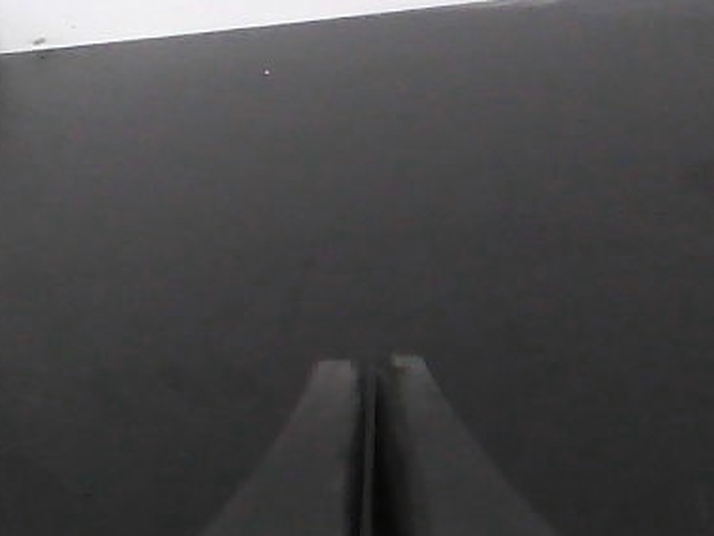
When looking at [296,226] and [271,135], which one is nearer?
[296,226]

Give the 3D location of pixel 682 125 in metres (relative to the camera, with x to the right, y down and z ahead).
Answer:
(0.197, -0.086, 0.557)

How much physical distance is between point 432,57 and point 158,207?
0.270 meters

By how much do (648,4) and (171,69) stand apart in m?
0.399

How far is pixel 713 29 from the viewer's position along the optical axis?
2.263 ft

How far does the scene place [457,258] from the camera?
459mm

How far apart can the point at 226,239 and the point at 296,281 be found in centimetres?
6.5

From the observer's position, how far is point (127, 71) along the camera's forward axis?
76.9 centimetres

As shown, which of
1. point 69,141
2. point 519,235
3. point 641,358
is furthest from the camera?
point 69,141

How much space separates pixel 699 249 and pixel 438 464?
38.2 cm

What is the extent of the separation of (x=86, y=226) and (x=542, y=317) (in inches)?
10.78

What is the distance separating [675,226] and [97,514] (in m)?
0.298

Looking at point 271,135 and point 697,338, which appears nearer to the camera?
point 697,338

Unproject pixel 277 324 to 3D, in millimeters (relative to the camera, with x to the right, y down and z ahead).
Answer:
(-37, 26, 430)

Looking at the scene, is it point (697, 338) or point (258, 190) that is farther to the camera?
point (258, 190)

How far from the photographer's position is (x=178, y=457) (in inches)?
14.25

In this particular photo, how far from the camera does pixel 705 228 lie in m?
0.457

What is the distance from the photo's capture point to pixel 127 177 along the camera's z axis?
23.18 inches

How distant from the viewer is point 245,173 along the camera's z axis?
573 mm

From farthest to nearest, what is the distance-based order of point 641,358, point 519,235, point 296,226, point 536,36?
1. point 536,36
2. point 296,226
3. point 519,235
4. point 641,358

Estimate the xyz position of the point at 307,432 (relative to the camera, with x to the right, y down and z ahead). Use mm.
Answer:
(-5, 17, 99)

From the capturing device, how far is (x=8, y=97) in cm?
74.5

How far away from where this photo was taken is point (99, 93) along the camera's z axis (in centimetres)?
72.8
